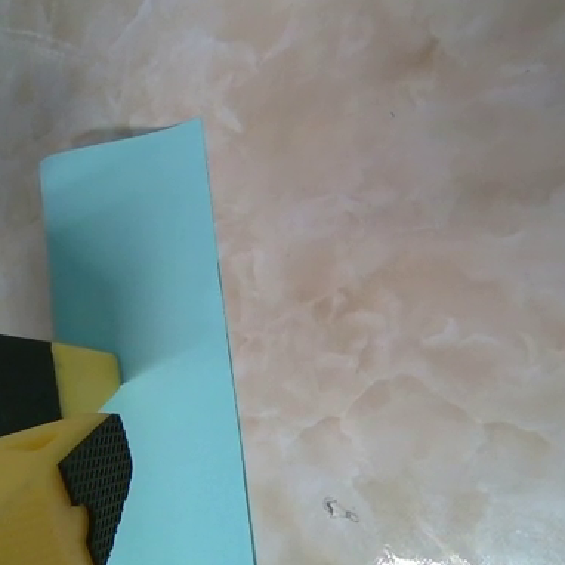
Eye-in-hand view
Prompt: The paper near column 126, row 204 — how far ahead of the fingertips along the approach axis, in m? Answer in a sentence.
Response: The forward distance from the fingertips along the gripper's axis to the paper near column 126, row 204 is 0.176 m.

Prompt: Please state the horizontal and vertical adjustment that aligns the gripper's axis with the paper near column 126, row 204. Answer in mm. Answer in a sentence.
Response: The in-plane displacement from the gripper axis to the paper near column 126, row 204 amounts to 104 mm to the left and 37 mm down.

